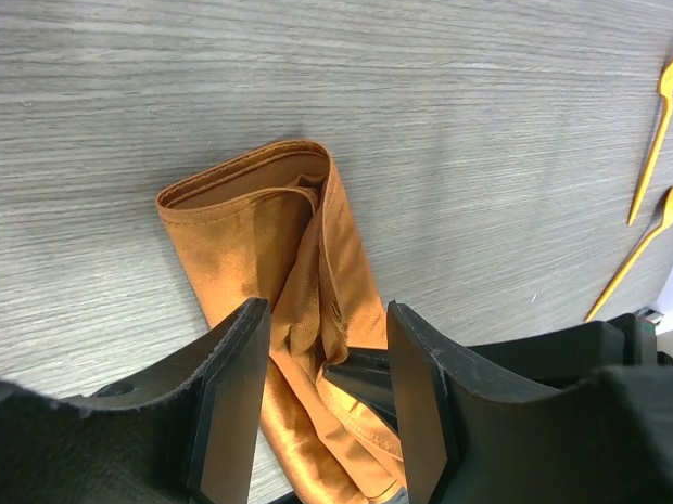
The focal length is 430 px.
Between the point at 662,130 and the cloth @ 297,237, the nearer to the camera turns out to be the cloth @ 297,237.
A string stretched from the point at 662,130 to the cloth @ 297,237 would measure 37.9 centimeters.
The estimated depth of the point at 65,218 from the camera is 15.1 centimeters.
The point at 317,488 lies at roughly 27.5 centimeters from the camera.
